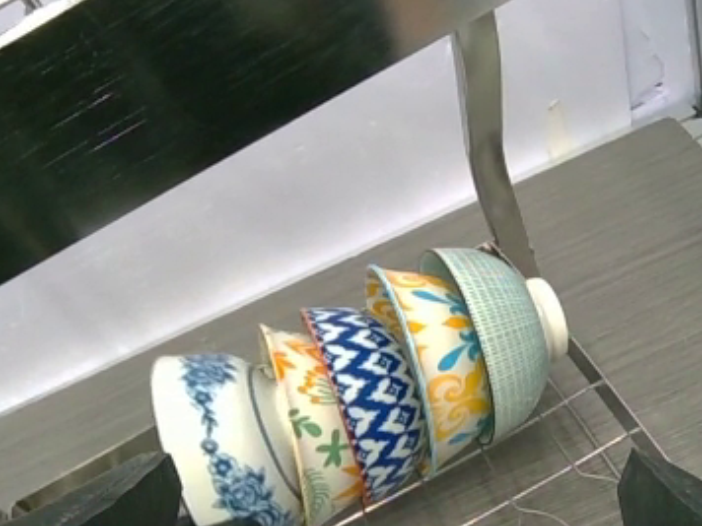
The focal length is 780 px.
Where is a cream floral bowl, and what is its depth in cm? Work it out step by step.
Location: (421, 310)
Endpoints: (404, 273), (468, 446)
Size in pixels = √((468 − 404)² + (446 − 273)²) = 184 px
Real size ≈ 9.5 cm
Distance from the camera = focal length × real size ÷ size in pixels = 780 × 9.5 ÷ 184 = 40.3 cm
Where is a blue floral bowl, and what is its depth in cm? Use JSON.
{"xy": [217, 418], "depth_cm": 38.8}
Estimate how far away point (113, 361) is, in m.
0.706
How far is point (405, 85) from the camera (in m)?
0.603
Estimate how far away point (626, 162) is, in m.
0.617
